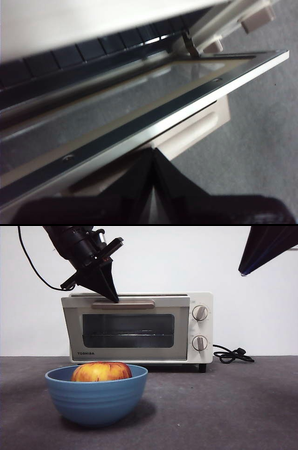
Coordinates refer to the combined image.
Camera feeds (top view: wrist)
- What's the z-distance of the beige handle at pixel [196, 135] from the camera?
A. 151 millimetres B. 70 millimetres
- A
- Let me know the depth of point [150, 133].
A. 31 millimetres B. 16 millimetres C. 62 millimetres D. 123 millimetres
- D
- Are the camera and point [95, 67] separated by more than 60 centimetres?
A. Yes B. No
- B
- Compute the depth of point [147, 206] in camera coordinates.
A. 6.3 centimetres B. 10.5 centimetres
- B
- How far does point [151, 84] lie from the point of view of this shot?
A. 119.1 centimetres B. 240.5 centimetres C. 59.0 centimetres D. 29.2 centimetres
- D
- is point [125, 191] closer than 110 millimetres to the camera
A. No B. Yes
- B
